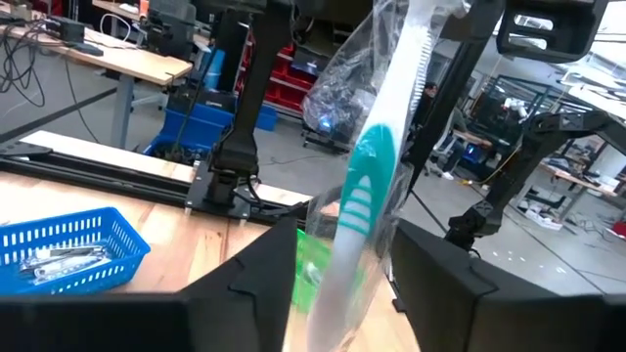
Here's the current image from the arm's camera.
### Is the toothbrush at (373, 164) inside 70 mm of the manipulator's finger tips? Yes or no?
yes

